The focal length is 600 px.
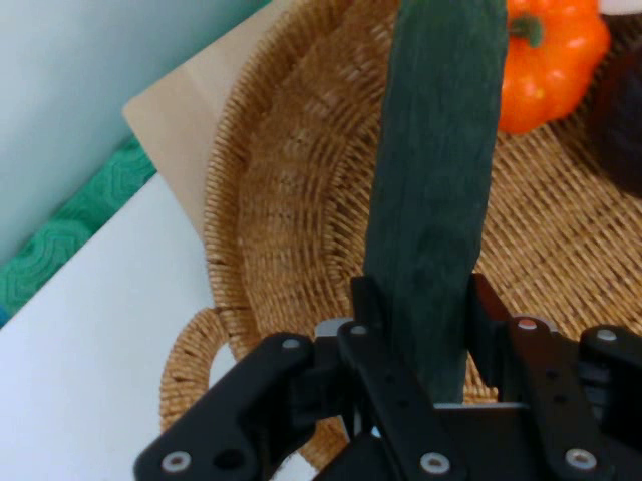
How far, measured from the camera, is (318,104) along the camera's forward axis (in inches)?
12.39

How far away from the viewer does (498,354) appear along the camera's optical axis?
155 mm

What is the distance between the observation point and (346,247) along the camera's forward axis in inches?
12.95

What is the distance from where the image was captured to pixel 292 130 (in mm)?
315

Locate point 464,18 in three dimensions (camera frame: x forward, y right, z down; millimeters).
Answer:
(162, 38, -59)

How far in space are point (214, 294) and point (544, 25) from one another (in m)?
0.193

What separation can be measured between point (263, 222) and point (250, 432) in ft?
0.689

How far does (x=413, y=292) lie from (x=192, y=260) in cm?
19.5

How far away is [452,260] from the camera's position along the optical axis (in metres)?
0.174

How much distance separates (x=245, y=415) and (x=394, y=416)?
2.9 centimetres

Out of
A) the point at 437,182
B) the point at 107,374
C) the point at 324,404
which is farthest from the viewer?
the point at 107,374

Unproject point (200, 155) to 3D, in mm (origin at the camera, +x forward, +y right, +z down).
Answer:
(332, -66, -46)

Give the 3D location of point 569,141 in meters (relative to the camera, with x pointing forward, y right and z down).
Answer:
(0.314, 0.127, -0.050)

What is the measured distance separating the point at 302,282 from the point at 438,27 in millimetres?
186

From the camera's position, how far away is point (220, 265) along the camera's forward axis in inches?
11.68

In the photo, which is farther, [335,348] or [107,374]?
[107,374]

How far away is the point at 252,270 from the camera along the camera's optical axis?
0.317 metres

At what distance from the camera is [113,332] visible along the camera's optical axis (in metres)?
0.347

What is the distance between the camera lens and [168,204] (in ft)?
1.129

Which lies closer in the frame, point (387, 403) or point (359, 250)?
point (387, 403)

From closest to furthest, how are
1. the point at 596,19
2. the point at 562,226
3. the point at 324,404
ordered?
the point at 324,404 → the point at 596,19 → the point at 562,226

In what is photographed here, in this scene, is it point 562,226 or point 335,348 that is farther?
point 562,226

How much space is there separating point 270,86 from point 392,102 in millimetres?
131
